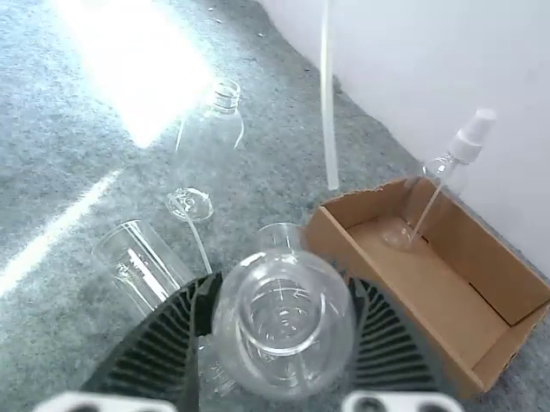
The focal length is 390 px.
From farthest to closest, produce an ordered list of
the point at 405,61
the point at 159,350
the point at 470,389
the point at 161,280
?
the point at 405,61 > the point at 161,280 > the point at 470,389 > the point at 159,350

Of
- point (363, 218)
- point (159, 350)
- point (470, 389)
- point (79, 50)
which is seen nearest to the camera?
point (159, 350)

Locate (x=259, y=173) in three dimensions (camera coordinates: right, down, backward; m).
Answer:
(-0.015, -0.033, -0.388)

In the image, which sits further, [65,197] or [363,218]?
[363,218]

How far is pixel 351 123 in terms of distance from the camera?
1.763 ft

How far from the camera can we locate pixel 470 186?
1.608 feet

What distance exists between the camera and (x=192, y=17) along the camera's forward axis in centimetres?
59.9

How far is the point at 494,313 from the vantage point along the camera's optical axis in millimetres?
358

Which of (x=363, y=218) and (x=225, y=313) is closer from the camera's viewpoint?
(x=225, y=313)

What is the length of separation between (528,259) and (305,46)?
0.457 metres

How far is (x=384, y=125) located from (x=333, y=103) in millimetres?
82

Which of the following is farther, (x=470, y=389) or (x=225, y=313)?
(x=470, y=389)

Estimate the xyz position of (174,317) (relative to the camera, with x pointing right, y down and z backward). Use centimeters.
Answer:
(-2.6, 2.9, -10.1)

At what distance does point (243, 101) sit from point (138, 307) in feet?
0.994

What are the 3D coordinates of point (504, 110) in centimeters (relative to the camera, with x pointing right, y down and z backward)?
(26.3, -11.0, -44.3)

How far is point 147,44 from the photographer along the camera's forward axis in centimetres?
49.2

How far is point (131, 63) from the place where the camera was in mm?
449

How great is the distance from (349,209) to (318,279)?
227 mm

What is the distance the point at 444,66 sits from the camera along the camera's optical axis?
0.483 metres

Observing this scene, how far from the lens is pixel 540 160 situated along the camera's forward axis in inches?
16.77

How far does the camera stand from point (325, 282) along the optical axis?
0.119 m

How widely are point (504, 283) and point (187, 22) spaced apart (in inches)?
20.91

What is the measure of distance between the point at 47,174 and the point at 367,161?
342 millimetres
